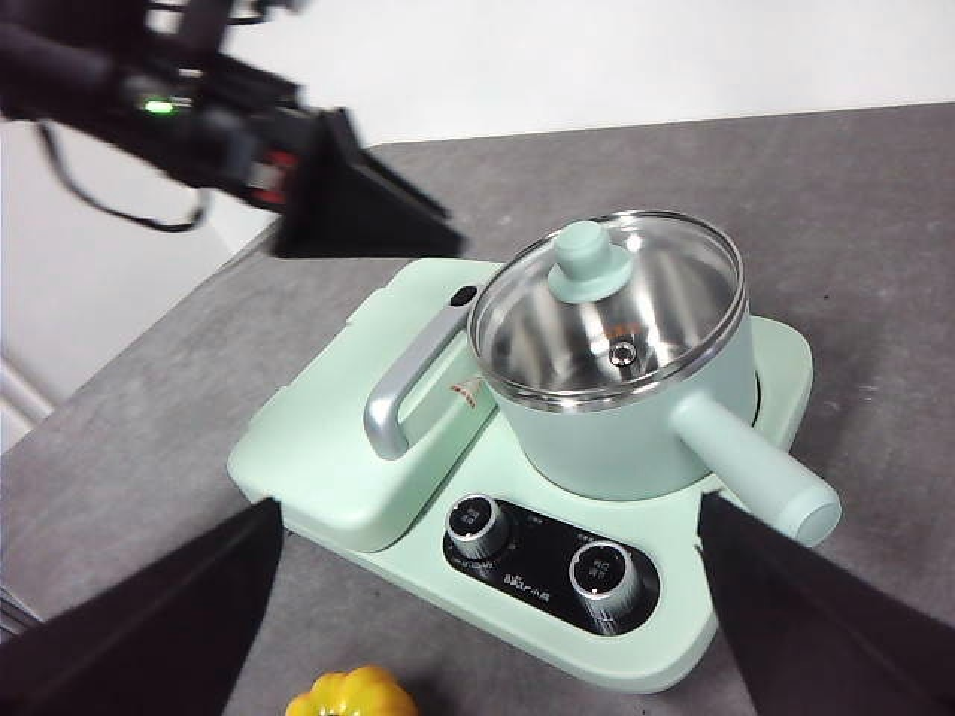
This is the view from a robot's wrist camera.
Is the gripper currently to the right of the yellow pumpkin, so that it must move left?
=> yes
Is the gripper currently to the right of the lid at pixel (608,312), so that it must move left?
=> no
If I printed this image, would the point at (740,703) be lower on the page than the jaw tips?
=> yes
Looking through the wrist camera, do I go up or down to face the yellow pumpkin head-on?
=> down
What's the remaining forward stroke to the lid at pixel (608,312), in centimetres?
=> 25.3
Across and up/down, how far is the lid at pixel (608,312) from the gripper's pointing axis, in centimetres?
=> right 6.6, then down 4.1
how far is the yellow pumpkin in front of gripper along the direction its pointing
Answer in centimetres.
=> 16.8
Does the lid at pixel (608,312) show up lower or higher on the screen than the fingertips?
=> higher
